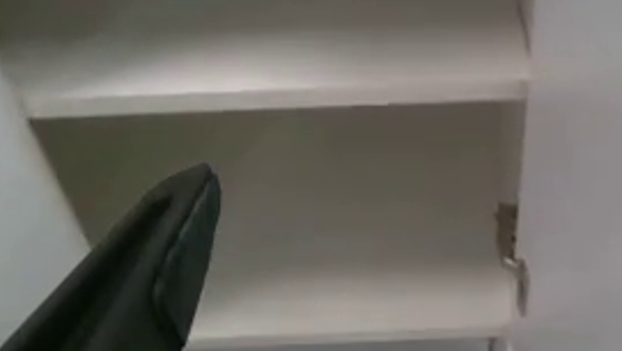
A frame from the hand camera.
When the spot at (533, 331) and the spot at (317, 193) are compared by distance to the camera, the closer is the spot at (533, 331).
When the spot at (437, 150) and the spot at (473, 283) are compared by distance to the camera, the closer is the spot at (473, 283).
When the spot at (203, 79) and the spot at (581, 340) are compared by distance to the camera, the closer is the spot at (581, 340).
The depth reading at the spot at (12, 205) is 63.6 centimetres.
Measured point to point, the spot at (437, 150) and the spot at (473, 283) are 17.9 centimetres apart.
